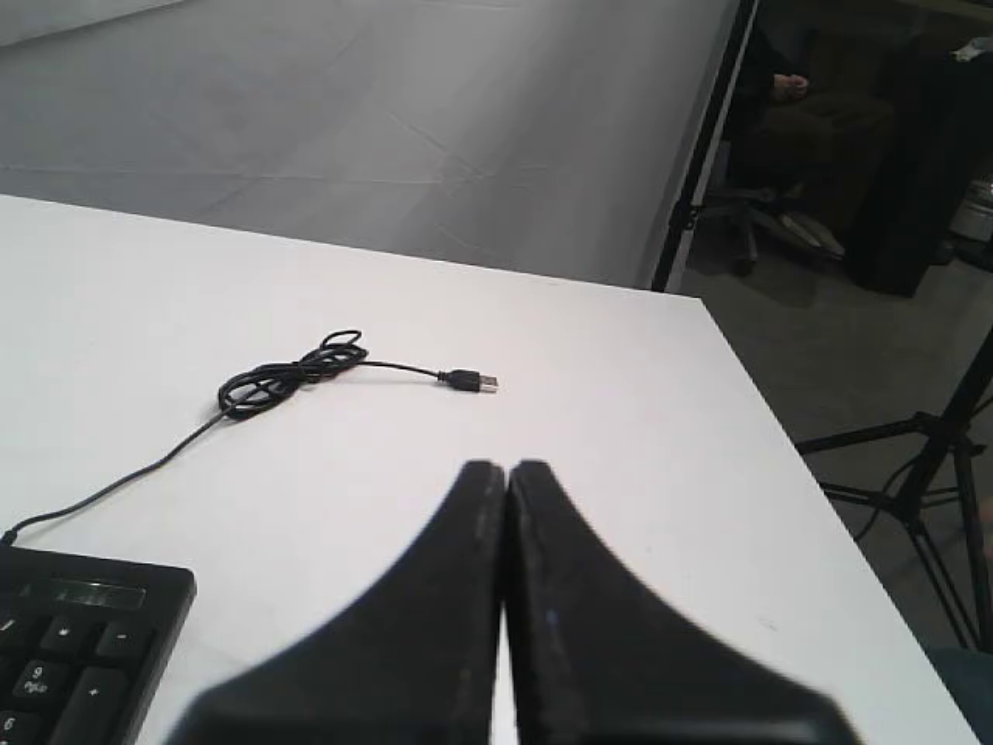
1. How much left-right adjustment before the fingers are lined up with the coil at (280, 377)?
left: 4.6 in
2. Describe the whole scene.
A white table holds part of a black keyboard at the lower left, with its cable looped up and ending in a USB plug. Dark gripper fingers reach in from the bottom of the view. Behind the table is a grey fabric screen, and to the right are a seated person and a black stand on the floor.
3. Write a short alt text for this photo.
A black keyboard with a bundled USB cable sits on a white table in front of a robot gripper.
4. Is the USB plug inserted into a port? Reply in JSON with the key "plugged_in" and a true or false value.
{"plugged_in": false}
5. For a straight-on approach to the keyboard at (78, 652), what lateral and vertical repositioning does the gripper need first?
left: 5.3 in, then down: 4.2 in
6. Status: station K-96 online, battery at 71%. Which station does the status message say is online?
Station K-96
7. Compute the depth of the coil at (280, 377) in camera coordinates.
about 16.5 in
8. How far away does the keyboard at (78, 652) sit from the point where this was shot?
about 9.8 in
